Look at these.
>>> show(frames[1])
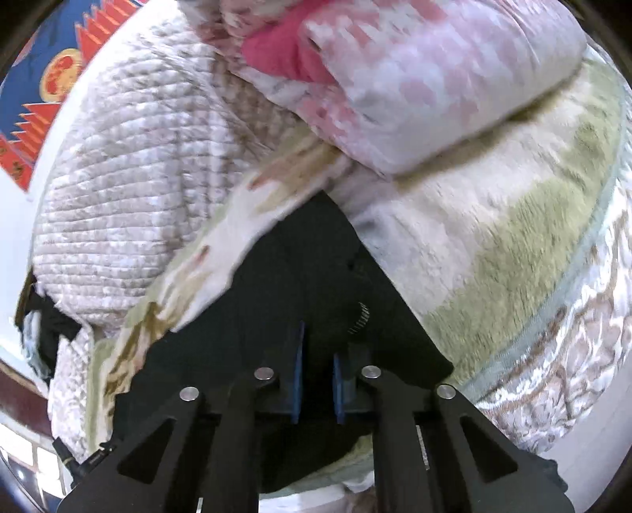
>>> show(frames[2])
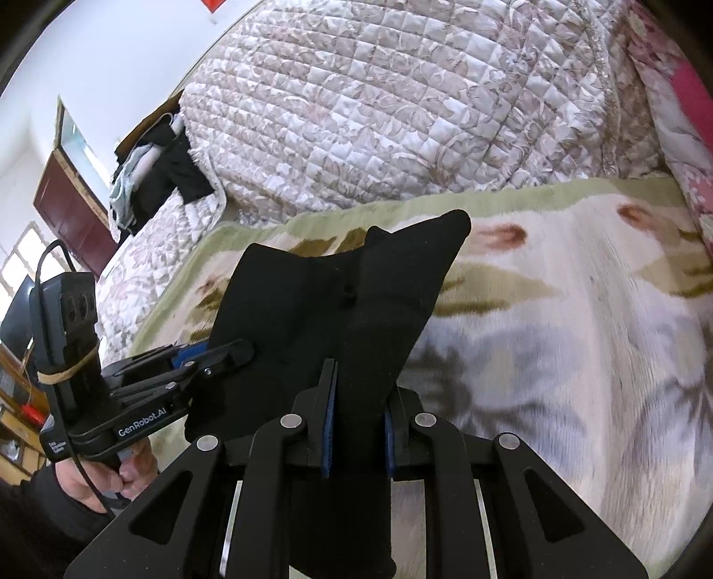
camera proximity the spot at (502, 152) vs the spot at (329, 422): The spot at (329, 422).
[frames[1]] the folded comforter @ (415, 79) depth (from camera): 3.8 in.
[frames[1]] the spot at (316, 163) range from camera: 12.2 in.
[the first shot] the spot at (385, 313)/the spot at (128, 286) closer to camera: The spot at (385, 313).
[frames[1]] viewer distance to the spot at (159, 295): 17.6 in.
